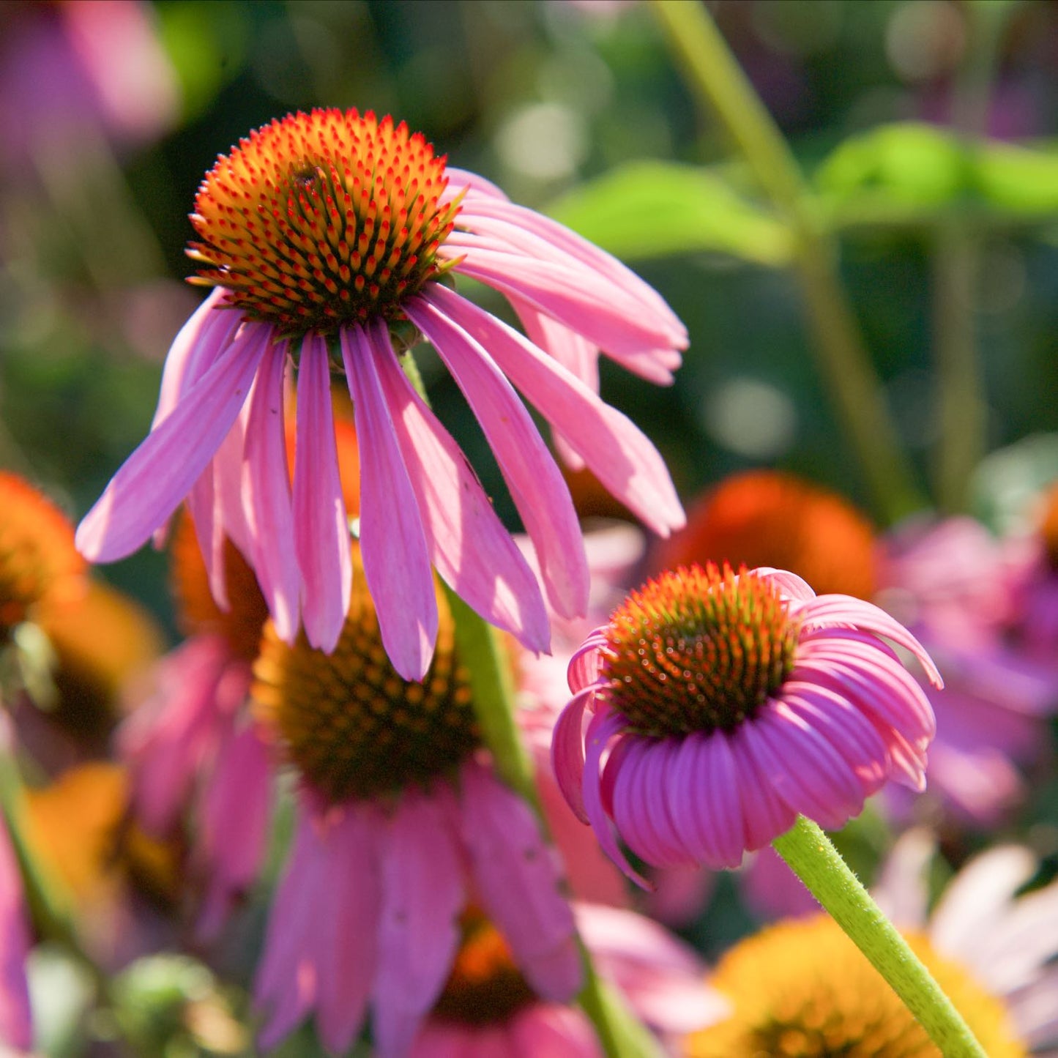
Measured across, the echinacea flower located at column 352, row 308 comes to 6.8 cm.
The golden yellow disc florets located at column 323, row 219 is roughly 3.5 cm across.
Looking through the camera, the echinacea flower located at column 352, row 308 is about 27.8 cm away.
The real-world length of the magenta petal located at column 389, row 514 comes to approximately 4.1 cm.
The z-distance from the camera to the magenta petal located at column 389, row 514 is 25.8 cm.
